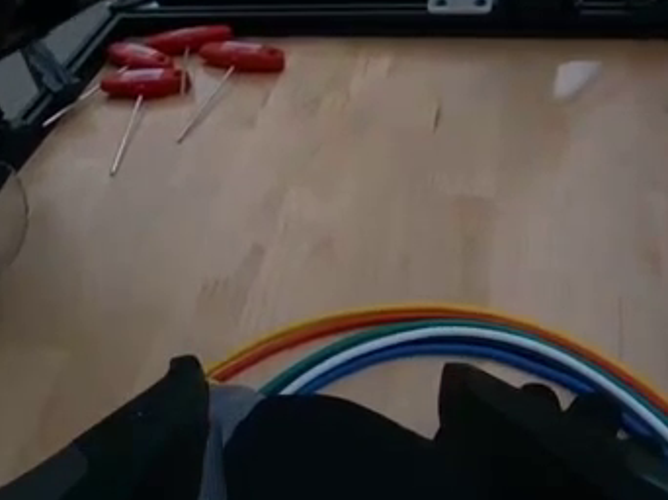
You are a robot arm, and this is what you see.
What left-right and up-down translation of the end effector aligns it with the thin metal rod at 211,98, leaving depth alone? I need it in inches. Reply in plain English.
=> The planar move that aligns the end effector with the thin metal rod at 211,98 is 2.1 inches left and 0.8 inches up.
